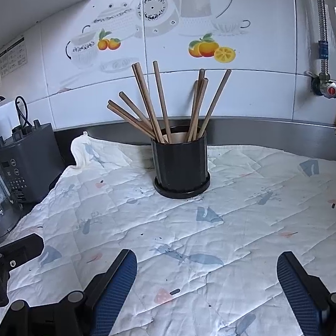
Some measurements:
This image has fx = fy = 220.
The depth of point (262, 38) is 37.1 cm.
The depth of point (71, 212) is 41.2 cm.
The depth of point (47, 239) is 34.8 cm.
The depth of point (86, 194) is 46.6 cm.
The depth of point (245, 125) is 44.6 cm.
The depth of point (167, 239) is 32.0 cm.
